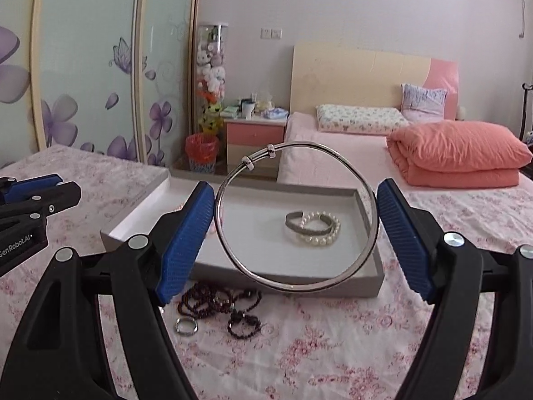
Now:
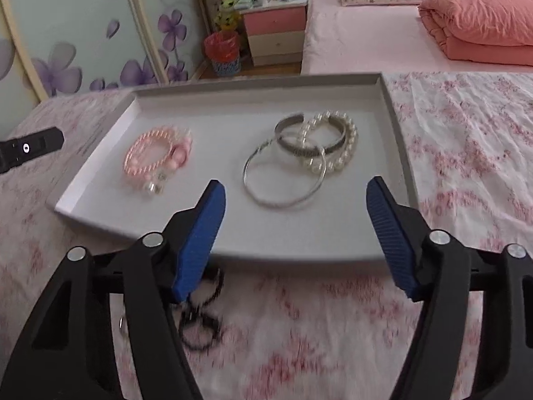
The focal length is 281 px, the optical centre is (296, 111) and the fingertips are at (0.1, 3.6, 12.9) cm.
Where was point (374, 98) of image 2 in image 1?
[350, 206]
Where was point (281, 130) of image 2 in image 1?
[287, 218]
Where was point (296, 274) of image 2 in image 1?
[308, 294]
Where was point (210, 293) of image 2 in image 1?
[251, 304]
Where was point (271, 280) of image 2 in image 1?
[290, 298]
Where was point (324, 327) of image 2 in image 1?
[326, 324]
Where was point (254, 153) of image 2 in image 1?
[268, 229]
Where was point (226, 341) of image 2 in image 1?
[263, 332]
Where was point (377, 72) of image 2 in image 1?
[354, 189]
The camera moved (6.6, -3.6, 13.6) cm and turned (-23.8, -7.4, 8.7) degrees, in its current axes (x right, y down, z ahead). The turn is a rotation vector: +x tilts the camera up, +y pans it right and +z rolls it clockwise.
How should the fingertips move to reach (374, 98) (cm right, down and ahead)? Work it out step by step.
Match in image 1: (350, 206)
Lens distortion: too large to triangulate
Depth ≈ 29.4 cm
Right of the camera ≈ 8.4 cm
Down from the camera ≈ -1.4 cm
Offset = (right, down, depth) - fingertips = (8.4, -1.4, 29.4) - (0.1, 3.6, 12.9) = (8.3, -5.0, 16.5) cm
Is that point where the fingertips would close? no
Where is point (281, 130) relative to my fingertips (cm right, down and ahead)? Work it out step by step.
Match in image 1: (287, 218)
Lens distortion: small
Without the rotation = (287, 218) rotated by (23.8, 7.4, -8.7) degrees = (330, 94)
Parallax in x = 330 - 281 = 49 px
Pixels from centre = 330 - 296 = 34 px
Depth = (focal length · move right - pixels from centre · move ahead) / parallax = (281 · 6.6 - 34 · 13.6) / 49 = (1854.6 - 462.4) / 49 = 1392.2 / 49 = 28.4 cm
Right of the camera = (x - centre x) · depth / focal length = (281 - 296) · 28.4 / 281 = -1.5 cm
Down from the camera = (y - centre y) · depth / focal length = (130 - 111) · 28.4 / 281 = 1.9 cm
Offset = (right, down, depth) - fingertips = (-1.5, 1.9, 28.4) - (0.1, 3.6, 12.9) = (-1.6, -1.7, 15.5) cm
Is that point where the fingertips would close? no
